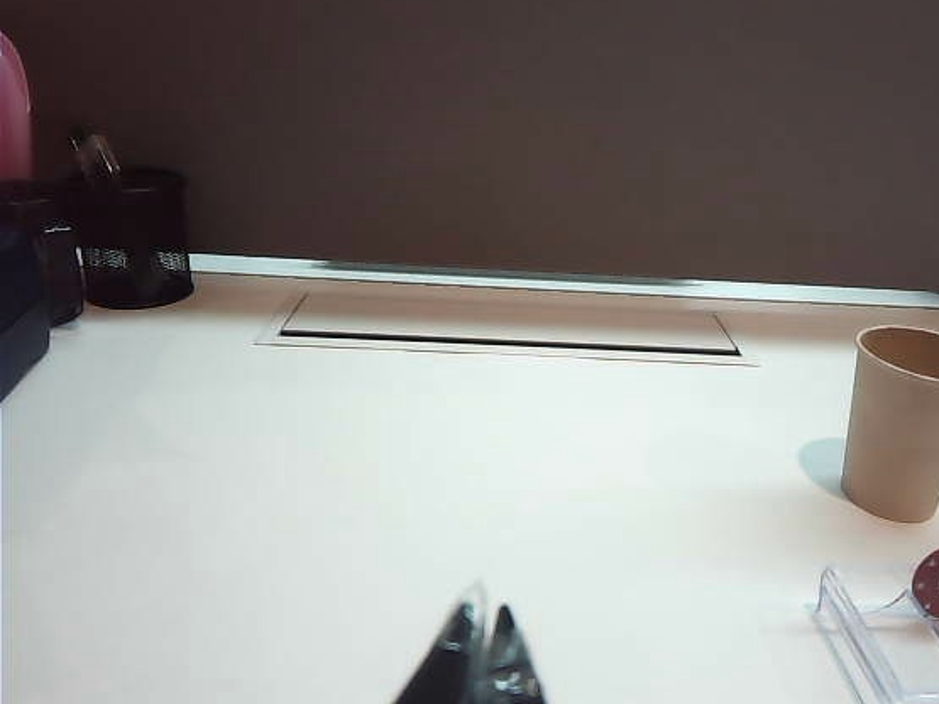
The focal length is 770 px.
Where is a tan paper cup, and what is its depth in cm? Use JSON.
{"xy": [922, 381], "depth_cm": 39.1}
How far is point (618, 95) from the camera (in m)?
0.65
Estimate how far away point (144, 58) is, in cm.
62.3
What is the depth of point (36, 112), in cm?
63.6
